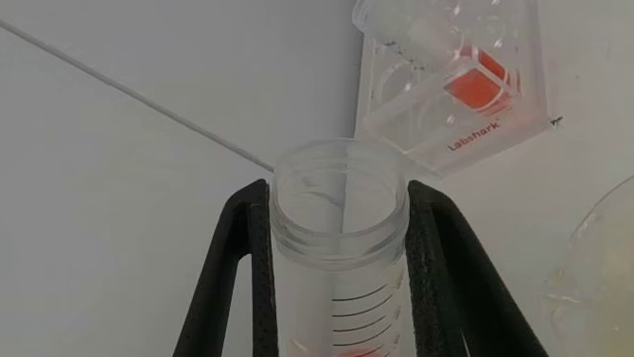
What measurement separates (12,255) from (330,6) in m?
0.366

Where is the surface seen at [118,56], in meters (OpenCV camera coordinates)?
(-0.132, -0.081, 0.407)

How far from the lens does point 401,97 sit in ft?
1.206

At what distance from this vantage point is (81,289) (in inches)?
13.32

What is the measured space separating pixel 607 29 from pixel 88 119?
0.320 m

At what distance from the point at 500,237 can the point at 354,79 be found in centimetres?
24.2

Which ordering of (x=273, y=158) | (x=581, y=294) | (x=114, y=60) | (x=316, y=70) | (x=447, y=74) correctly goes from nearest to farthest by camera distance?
(x=581, y=294)
(x=447, y=74)
(x=114, y=60)
(x=273, y=158)
(x=316, y=70)

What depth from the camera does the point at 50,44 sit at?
376 millimetres

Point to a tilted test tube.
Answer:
[341,320]

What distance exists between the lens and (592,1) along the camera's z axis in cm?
39.9

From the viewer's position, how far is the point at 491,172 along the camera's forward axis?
0.402 m

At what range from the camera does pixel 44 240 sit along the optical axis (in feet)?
1.097

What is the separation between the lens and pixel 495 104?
35.9 centimetres

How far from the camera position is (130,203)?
1.240 ft

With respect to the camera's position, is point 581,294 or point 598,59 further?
point 598,59

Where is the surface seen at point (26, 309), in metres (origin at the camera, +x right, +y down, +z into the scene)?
(-0.156, 0.070, 0.314)

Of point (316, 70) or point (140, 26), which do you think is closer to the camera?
point (140, 26)

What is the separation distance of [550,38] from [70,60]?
0.308m
